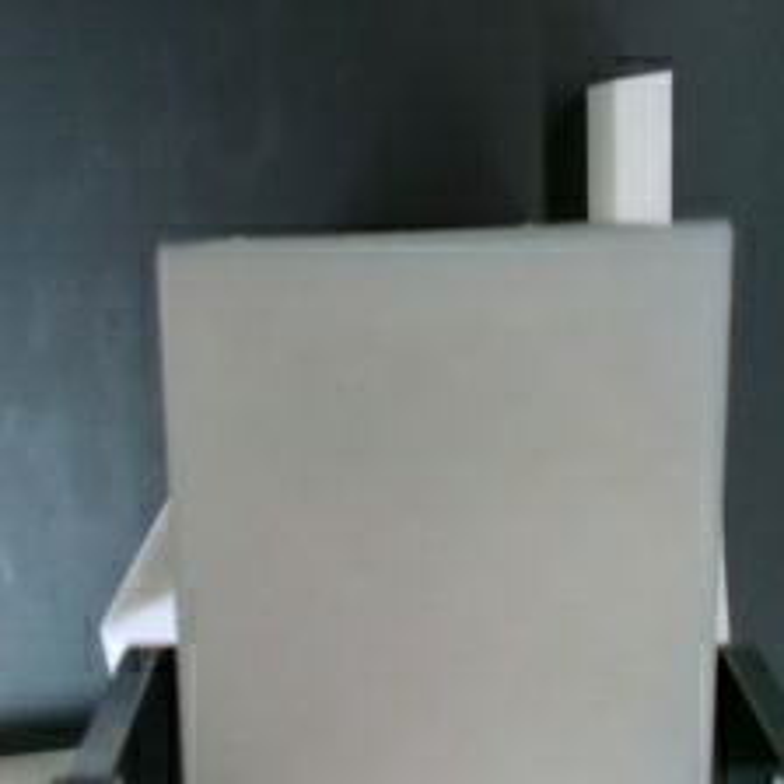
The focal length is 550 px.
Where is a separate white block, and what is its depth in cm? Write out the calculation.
Position in the image: (631, 120)
Edges: (589, 148), (670, 148)
Size in pixels = 670 - 589 = 81 px
Actual size: about 3.0 cm
Distance = focal length * actual size / size in pixels = 550 * 3.0 / 81 = 20.4 cm
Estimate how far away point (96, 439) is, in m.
0.244
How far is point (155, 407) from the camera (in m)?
0.242
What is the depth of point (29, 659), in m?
0.257
